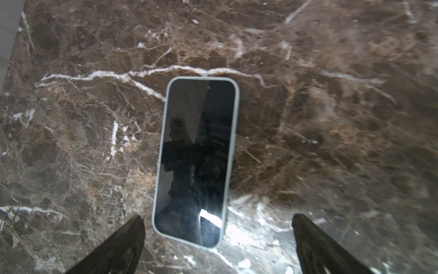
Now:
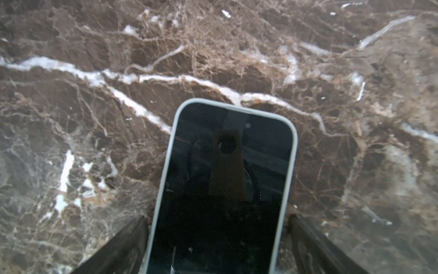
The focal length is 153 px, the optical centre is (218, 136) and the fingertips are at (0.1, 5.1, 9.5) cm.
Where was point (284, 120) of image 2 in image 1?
[229, 80]
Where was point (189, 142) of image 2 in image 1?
[176, 105]
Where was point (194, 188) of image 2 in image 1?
[182, 132]
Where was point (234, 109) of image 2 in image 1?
[200, 79]
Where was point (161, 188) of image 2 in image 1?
[162, 136]
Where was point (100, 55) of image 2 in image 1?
[126, 63]
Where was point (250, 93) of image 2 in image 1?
[213, 69]
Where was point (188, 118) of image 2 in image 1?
[175, 90]
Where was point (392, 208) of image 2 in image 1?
[317, 131]
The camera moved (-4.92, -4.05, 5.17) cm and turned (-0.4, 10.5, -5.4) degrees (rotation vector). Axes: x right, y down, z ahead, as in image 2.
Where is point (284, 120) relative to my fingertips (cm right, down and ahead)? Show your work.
Match in image 1: (229, 80)
Lens distortion: small
Without the rotation = (229, 80) rotated by (0.4, -10.5, 5.4) degrees = (206, 79)
Disparity in x = 206 - 284 = -78 px
Pixels from centre = 206 - 218 = -12 px
Depth = (focal length * move right - pixels from centre * move ahead) / disparity = (153 * (-4.92) - (-12) * 5.17) / (-78) = (-752.76 - (-62.04)) / (-78) = -690.72 / (-78) = 8.9 cm
Right of the camera = (x - centre x) * depth / focal length = (284 - 218) * 8.9 / 153 = 3.8 cm
Down from the camera = (y - centre y) * depth / focal length = (120 - 136) * 8.9 / 153 = -0.9 cm
Offset = (right, down, depth) - fingertips = (3.8, -0.9, 8.9) - (0.1, 5.1, 9.5) = (3.7, -6.0, -0.6) cm
Between the fingers? no
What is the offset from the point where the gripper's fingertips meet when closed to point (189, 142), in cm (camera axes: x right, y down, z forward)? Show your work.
Match in image 1: (176, 105)
Lens distortion: small, but non-square pixels can throw off triangulation
Depth by eye: about 9.2 cm
Right of the camera = (x - centre x) * depth / focal length = (189 - 218) * 9.2 / 153 = -1.7 cm
Down from the camera = (y - centre y) * depth / focal length = (142 - 136) * 9.2 / 153 = 0.4 cm
Offset = (right, down, depth) - fingertips = (-1.7, 0.4, 9.2) - (0.1, 5.1, 9.5) = (-1.8, -4.7, -0.3) cm
Between the fingers? no
